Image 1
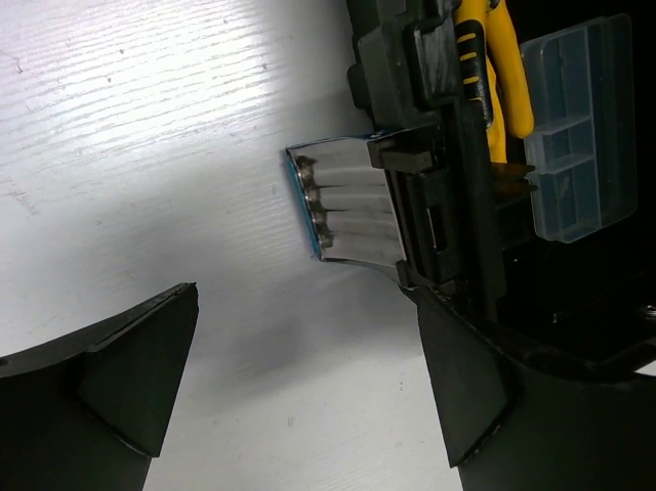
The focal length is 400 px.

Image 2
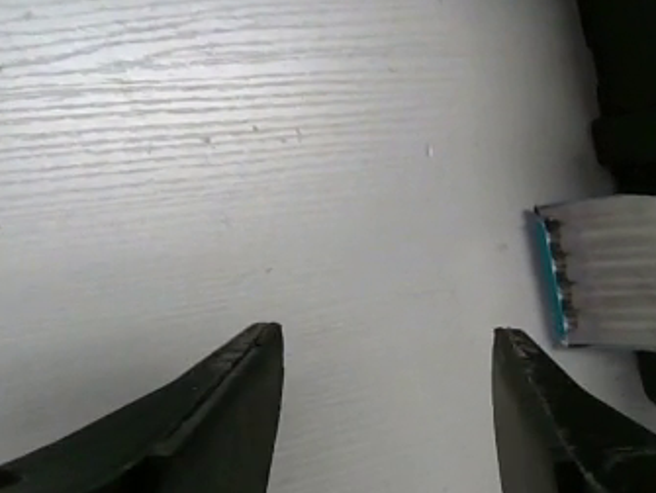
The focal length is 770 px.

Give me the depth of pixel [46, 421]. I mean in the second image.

About 11.2 inches from the camera.

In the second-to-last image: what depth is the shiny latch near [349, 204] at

The depth is 7.5 inches.

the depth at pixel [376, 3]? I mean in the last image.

Approximately 12.3 inches.

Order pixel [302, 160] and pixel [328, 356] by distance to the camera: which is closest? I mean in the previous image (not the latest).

It looks like pixel [302, 160] is nearer.

